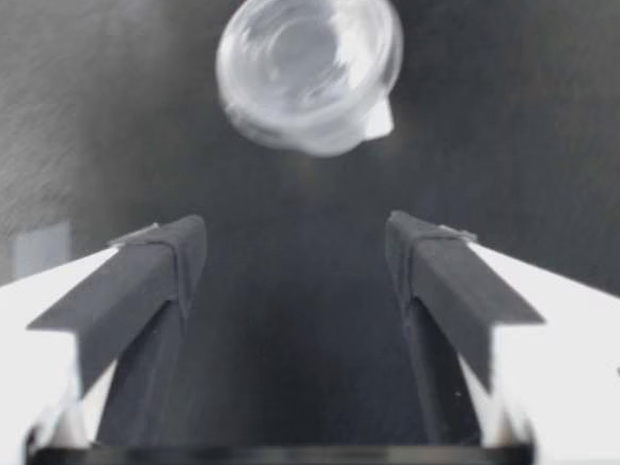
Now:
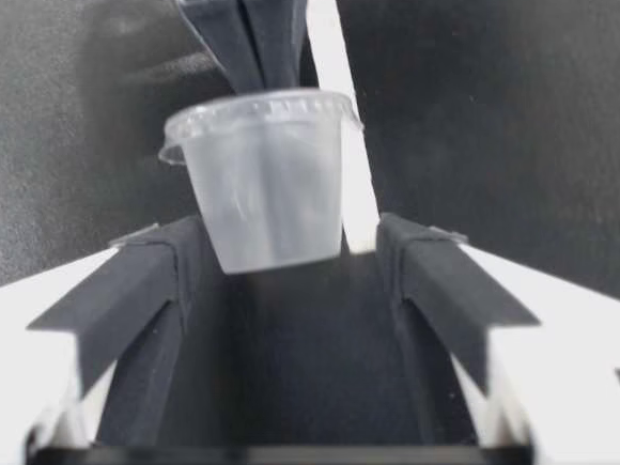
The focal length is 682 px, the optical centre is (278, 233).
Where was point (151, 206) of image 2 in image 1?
[180, 113]
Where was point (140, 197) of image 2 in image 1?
[170, 105]
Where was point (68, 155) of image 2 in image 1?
[106, 74]
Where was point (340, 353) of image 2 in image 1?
[348, 224]
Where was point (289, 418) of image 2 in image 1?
[305, 280]
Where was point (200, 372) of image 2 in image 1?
[227, 247]
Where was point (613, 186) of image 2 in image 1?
[582, 72]
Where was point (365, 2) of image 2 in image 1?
out of view
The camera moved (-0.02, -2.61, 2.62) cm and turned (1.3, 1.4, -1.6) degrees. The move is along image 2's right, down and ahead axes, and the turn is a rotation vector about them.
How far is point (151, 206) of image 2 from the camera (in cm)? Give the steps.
Match in image 1: (180, 113)
Lens distortion: small
With the camera's turn undone = (180, 113) rotated by (-1.3, -1.4, 1.6) degrees = (167, 126)
Disparity in y = 126 - 206 = -80 px
Pixels from centre = 126 - 233 = -107 px
Depth = (focal length * move down - pixels from centre * move ahead) / disparity = (682 * (-2.61) - (-107) * 2.62) / (-80) = (-1780.02 - (-280.34)) / (-80) = -1499.68 / (-80) = 18.7 cm
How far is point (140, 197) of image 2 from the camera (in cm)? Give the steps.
Match in image 1: (170, 105)
Lens distortion: small
With the camera's turn undone = (170, 105) rotated by (-1.3, -1.4, 1.6) degrees = (157, 117)
Disparity in y = 117 - 197 = -80 px
Pixels from centre = 117 - 233 = -116 px
Depth = (focal length * move down - pixels from centre * move ahead) / disparity = (682 * (-2.61) - (-116) * 2.62) / (-80) = (-1780.02 - (-303.92)) / (-80) = -1476.1 / (-80) = 18.5 cm
